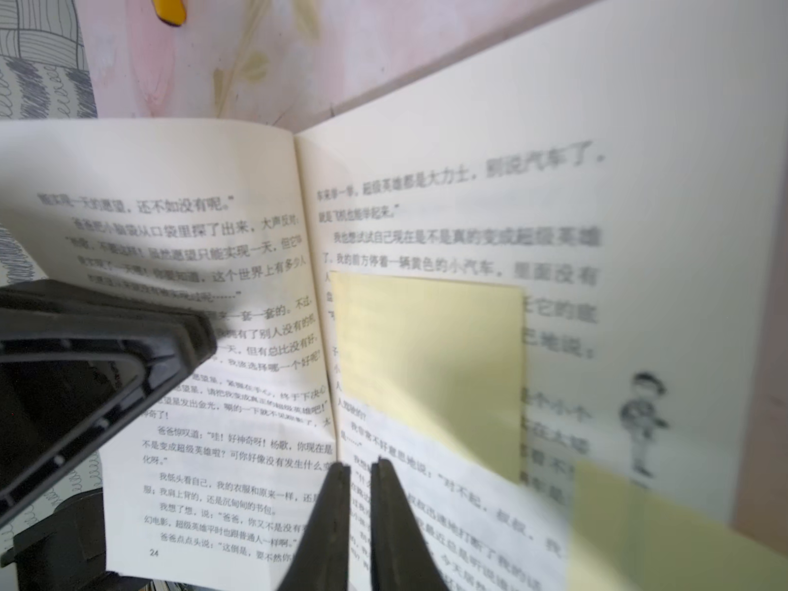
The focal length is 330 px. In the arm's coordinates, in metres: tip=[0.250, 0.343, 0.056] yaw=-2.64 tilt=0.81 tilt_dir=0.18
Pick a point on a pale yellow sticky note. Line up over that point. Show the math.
Pale yellow sticky note: at (430, 368)
Spot straight below the gripper: (419, 430)
Gap right in the image ≈ 0.004 m
Gap up in the image ≈ 0.024 m
Image right, in the arm's axes = (cos(yaw), sin(yaw)) = (cos(-2.64), sin(-2.64)) = (-0.877, -0.481)
Image up, in the arm's axes = (-sin(yaw), cos(yaw)) = (0.481, -0.877)
Move = gap right * image right + gap up * image up = 0.004 * (-0.877, -0.481) + 0.024 * (0.481, -0.877) = (0.008, -0.023) m
Goal = tip + move = (0.250, 0.343) + (0.008, -0.023) = (0.258, 0.320) m
Distance to move = sqrt(0.008^2 + (-0.023)^2) = 0.024 m
Already lined up (within 0.02 m)? 0.024 >= 0.02, so no
